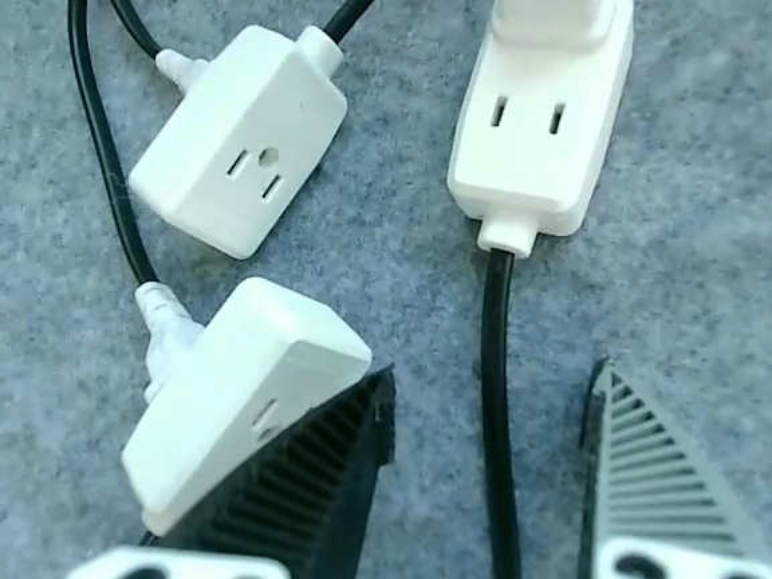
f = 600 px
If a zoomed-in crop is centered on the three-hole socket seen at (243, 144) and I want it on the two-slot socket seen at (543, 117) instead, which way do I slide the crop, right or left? right
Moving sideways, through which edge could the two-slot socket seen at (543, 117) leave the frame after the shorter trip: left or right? right
